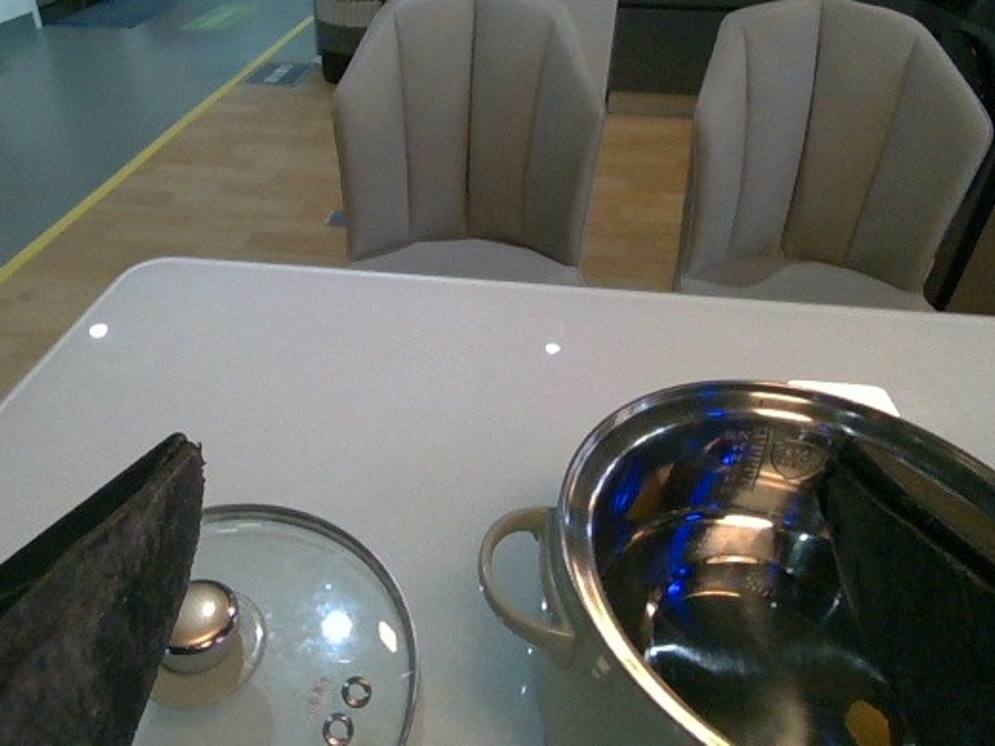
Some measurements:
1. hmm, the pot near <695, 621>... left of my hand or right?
Right
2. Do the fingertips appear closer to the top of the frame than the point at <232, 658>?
Yes
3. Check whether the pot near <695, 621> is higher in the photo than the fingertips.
No
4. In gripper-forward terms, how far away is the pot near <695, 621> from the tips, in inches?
7.8 in
